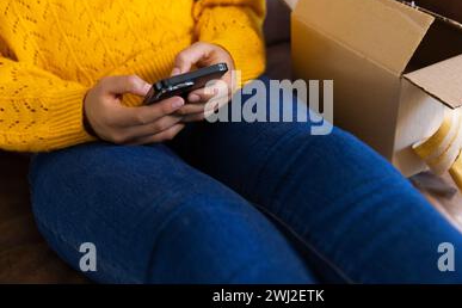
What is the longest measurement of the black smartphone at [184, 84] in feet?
0.4
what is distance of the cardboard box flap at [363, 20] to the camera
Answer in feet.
4.7
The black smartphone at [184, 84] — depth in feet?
4.1
